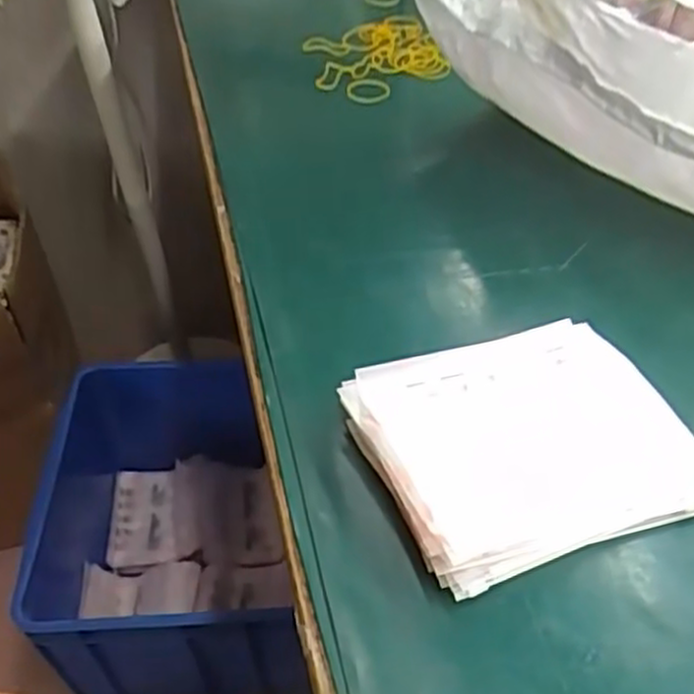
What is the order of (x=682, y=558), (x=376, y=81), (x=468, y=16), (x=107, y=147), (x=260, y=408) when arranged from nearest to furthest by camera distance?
1. (x=682, y=558)
2. (x=260, y=408)
3. (x=468, y=16)
4. (x=376, y=81)
5. (x=107, y=147)

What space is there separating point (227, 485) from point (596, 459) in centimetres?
96.9

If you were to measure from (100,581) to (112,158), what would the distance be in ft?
2.163

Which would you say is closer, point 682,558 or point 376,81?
point 682,558

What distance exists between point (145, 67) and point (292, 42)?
0.276 metres

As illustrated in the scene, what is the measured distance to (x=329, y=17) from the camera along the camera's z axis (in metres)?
1.150

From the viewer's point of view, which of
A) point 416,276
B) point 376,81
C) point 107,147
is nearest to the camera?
point 416,276

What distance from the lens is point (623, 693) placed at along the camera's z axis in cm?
37.7

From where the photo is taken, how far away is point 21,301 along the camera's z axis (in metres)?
1.342

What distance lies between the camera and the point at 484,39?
736 millimetres

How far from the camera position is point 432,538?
16.70 inches

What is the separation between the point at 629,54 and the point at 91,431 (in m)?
1.032

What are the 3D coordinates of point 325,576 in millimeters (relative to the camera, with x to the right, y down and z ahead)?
(-12, 136, 437)

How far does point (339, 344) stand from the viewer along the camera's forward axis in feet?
1.940

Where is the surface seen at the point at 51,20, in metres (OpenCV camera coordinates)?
(-0.387, -0.418, 1.130)

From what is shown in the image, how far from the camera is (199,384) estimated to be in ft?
4.146

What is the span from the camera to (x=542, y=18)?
68.7cm

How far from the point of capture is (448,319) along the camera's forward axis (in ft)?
1.973

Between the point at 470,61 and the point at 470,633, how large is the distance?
0.547m

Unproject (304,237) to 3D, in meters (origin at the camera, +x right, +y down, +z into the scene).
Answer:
(-0.041, -0.103, 0.807)

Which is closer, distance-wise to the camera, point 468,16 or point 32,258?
point 468,16

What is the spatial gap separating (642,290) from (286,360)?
31.4 centimetres

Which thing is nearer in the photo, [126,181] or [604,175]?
[604,175]
